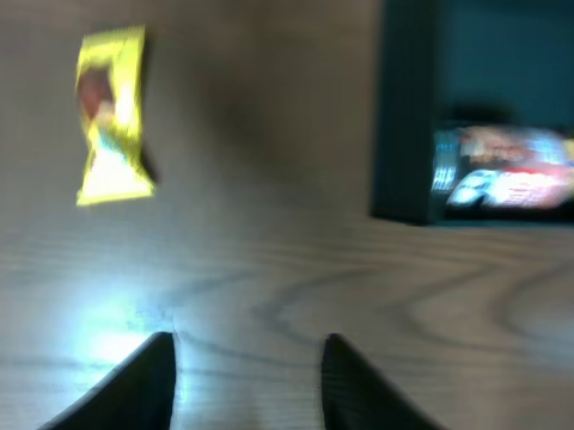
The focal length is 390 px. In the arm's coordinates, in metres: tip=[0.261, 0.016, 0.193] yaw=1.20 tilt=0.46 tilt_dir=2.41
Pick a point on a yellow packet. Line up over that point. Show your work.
Yellow packet: pixel (116, 178)
Where the gripper would land: (198, 253)
Gap right in the image ≈ -0.056 m
Gap up in the image ≈ 0.055 m
Image right, in the arm's axes = (cos(yaw), sin(yaw)) = (cos(1.20), sin(1.20)) = (0.362, 0.932)
Image up, in the arm's axes = (-sin(yaw), cos(yaw)) = (-0.932, 0.362)
Move = gap right × image right + gap up × image up = -0.056 × (0.362, 0.932) + 0.055 × (-0.932, 0.362) = (-0.072, -0.032) m
Target = tip + move = (0.261, 0.016) + (-0.072, -0.032) = (0.189, -0.016) m
Length of the move = √((-0.072)² + (-0.032)²) = 0.079 m
Lined up before moving (within 0.02 m)? 0.079 ≥ 0.02, so no
